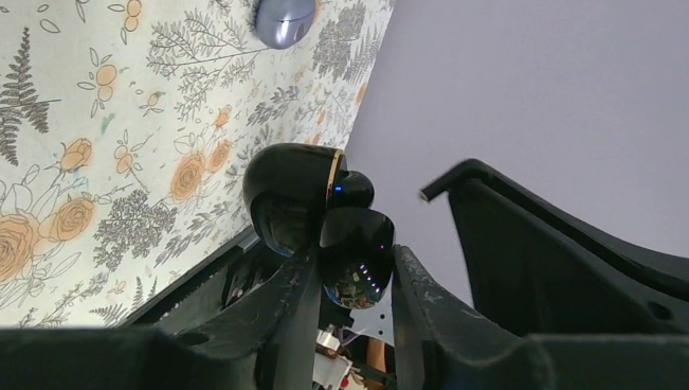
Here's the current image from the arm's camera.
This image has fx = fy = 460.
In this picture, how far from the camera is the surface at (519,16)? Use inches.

About 27.6 inches

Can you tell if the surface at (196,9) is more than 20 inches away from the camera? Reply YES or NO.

NO

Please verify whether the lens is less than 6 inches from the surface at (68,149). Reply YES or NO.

NO

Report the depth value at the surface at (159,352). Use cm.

About 3.7 centimetres

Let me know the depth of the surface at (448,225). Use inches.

About 33.6 inches

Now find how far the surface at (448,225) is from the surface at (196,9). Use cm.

About 66.4 centimetres

